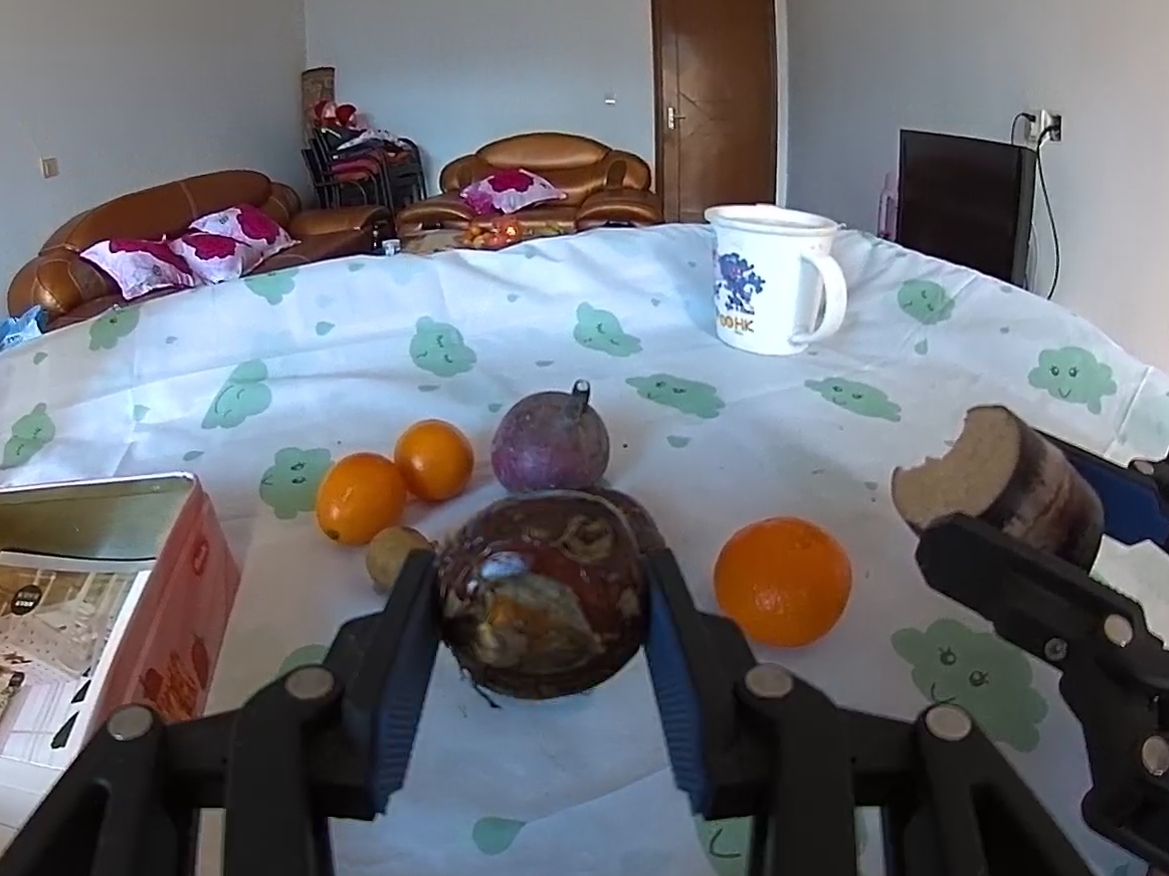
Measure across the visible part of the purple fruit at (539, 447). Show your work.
Physical size ≈ 5.0 cm
Endpoints: (491, 462), (605, 428)
Size in the image = √((605 - 491)² + (462 - 428)²) = 119 px
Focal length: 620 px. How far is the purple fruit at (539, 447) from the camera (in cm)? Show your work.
Distance from the camera = focal length · physical size / size in the image = 620 · 5.0 / 119 = 26.1 cm
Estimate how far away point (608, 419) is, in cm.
33.5
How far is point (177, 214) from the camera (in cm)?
255.5
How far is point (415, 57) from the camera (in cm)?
388.7
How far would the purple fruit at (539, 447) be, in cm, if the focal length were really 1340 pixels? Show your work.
Distance from the camera = focal length · physical size / size in the image = 1340 · 5.0 / 119 = 56.3 cm
